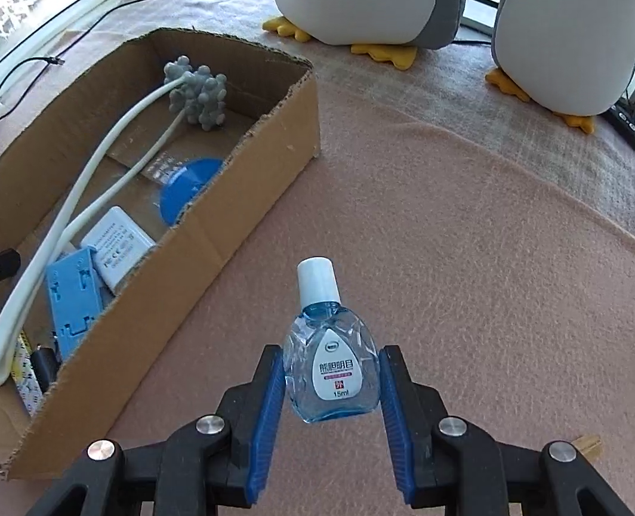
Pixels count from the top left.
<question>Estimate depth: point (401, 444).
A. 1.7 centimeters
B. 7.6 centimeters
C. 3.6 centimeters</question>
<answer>B</answer>
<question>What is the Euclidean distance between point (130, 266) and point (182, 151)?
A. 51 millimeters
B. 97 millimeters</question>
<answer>B</answer>
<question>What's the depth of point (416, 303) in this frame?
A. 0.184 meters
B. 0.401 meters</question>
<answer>A</answer>
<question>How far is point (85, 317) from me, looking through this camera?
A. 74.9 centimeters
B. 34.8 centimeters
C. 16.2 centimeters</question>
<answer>C</answer>
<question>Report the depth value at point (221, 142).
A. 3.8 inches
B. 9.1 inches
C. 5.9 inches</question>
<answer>B</answer>
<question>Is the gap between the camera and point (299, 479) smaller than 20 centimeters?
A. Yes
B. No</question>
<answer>A</answer>
